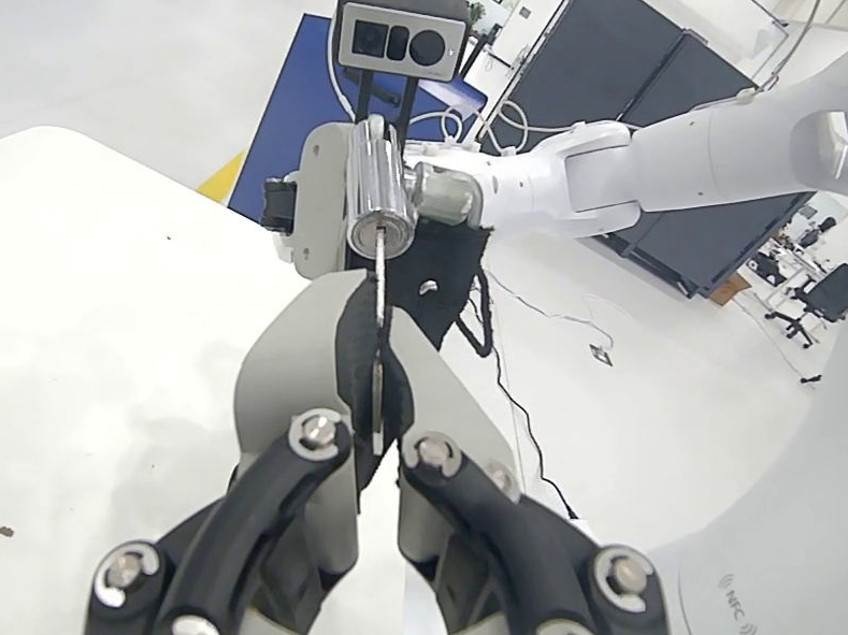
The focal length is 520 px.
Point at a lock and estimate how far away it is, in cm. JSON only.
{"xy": [377, 191], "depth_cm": 14.4}
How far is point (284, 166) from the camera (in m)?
1.207
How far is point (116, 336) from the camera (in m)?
0.484
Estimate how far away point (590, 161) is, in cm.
50.6
